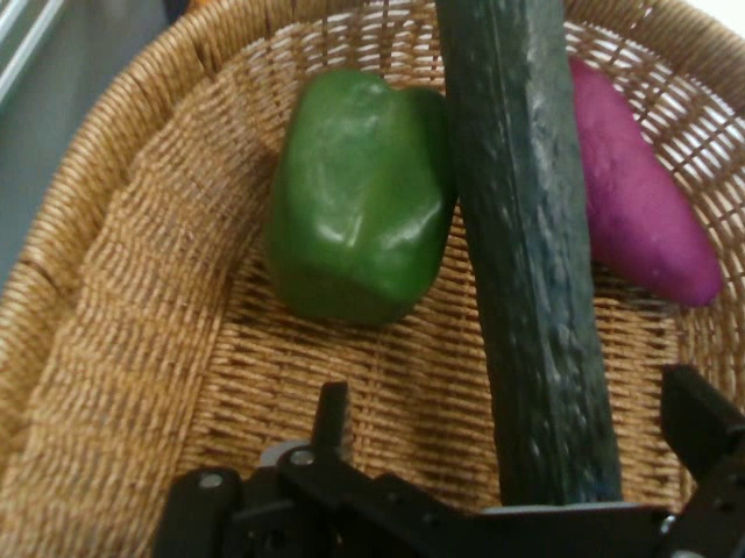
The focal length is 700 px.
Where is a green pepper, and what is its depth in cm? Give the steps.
Location: (363, 200)
Opposite edges: (272, 182), (450, 217)
Size in the image = √((450 − 272)² + (217 − 182)²) = 181 px
Real size ≈ 6.1 cm
Distance = focal length × real size ÷ size in the image = 700 × 6.1 ÷ 181 = 23.6 cm
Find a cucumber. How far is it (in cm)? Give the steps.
Location: (508, 80)
Opposite edges: (470, 257), (588, 242)
Size in the image = √((588 − 470)² + (257 − 242)²) = 119 px
Real size ≈ 3.4 cm
Distance = focal length × real size ÷ size in the image = 700 × 3.4 ÷ 119 = 20.0 cm
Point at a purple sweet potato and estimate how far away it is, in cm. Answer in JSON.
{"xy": [647, 237], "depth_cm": 25.9}
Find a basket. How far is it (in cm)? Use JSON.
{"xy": [156, 363], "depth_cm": 24.7}
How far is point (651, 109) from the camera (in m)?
0.285
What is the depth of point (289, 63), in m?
0.278
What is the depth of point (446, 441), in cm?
25.7
